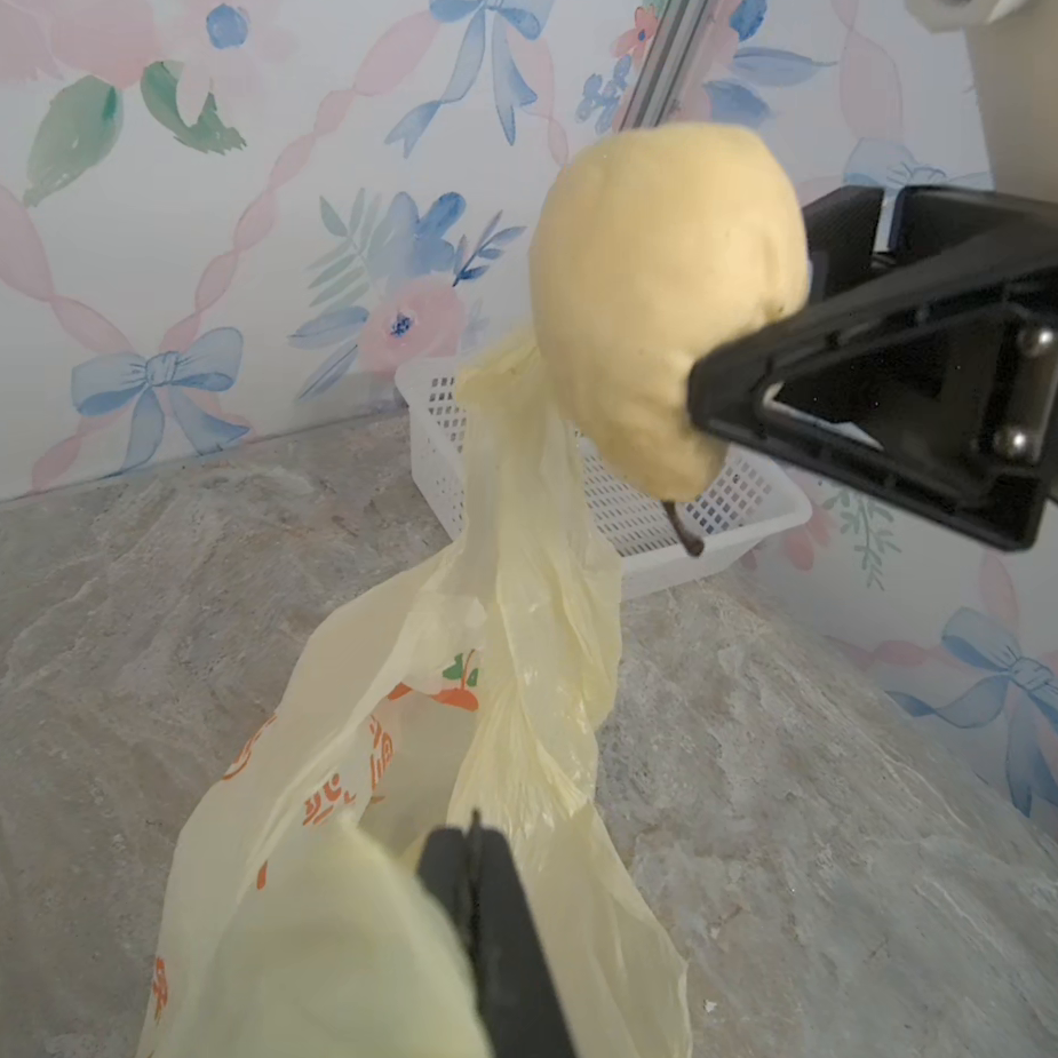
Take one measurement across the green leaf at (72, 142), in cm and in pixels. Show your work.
True size ≈ 8.0 cm
Opposite edges: (46, 198), (102, 81)
Size in the image = √((102 − 46)² + (198 − 81)²) = 130 px
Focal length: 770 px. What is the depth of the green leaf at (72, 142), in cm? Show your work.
Depth = focal length × true size / size in the image = 770 × 8.0 / 130 = 47.4 cm
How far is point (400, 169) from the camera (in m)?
0.688
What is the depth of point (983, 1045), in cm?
48.3
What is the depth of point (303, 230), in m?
0.655
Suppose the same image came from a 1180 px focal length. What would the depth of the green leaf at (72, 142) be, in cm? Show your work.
Depth = focal length × true size / size in the image = 1180 × 8.0 / 130 = 72.6 cm
